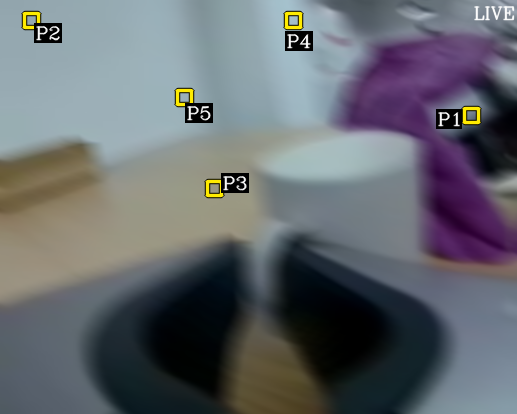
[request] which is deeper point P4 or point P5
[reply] Point P4
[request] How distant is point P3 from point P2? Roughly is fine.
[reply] Roughly 595 mm
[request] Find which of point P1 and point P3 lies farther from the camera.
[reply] Point P3
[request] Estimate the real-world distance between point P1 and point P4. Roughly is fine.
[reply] Roughly 1285 mm
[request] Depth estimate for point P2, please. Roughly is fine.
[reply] Roughly 393 mm
